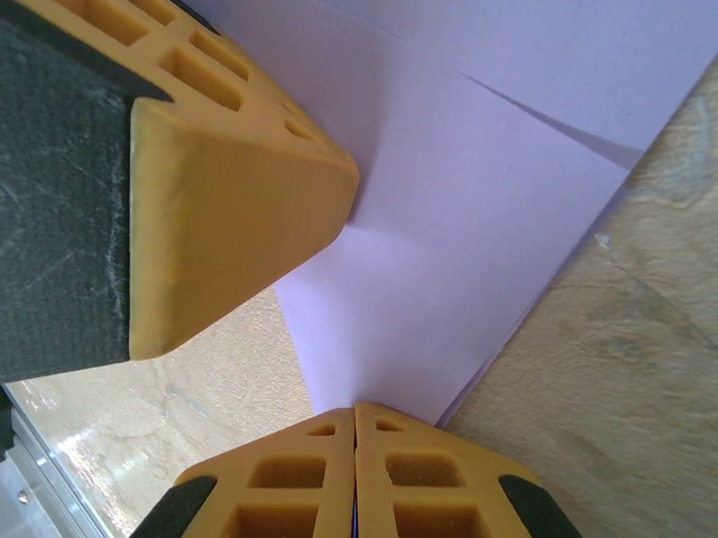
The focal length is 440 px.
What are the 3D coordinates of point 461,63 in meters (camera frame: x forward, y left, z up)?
(0.062, -0.015, 0.029)

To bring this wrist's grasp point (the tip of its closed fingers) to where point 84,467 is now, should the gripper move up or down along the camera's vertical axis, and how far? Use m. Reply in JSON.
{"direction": "down", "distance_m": 0.065}

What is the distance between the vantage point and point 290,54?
0.078 meters

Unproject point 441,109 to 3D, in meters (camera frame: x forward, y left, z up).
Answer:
(0.065, -0.013, 0.023)

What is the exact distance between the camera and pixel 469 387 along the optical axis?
76mm

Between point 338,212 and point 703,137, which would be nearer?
point 703,137

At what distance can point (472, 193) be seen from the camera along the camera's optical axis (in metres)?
0.066

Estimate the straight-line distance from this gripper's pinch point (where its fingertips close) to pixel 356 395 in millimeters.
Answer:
7

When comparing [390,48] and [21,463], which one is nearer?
[390,48]

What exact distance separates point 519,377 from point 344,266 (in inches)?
1.42

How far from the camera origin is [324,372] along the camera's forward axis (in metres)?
0.096

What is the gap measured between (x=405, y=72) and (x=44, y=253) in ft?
0.176

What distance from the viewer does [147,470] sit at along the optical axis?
0.556 ft

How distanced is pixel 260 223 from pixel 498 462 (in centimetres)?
5.1

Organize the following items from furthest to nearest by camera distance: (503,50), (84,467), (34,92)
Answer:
(84,467)
(503,50)
(34,92)

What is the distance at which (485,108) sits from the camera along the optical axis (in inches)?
2.43

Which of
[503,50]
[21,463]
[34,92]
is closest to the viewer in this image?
[34,92]

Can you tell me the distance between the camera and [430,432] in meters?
0.078

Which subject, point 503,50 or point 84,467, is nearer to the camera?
point 503,50

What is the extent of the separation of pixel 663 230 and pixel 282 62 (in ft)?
0.216

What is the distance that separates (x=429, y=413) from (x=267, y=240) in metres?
0.045

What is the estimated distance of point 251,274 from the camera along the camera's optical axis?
65mm

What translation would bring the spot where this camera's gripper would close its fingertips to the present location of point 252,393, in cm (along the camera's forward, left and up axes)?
(2.0, 2.7, 0.1)

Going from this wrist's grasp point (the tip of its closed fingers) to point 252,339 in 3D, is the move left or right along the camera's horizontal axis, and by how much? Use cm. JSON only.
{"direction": "left", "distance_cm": 2.6}

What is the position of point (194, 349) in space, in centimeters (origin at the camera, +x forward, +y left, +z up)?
(12.4, 4.6, -2.3)

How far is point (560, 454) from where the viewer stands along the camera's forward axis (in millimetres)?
70

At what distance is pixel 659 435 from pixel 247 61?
0.087 metres
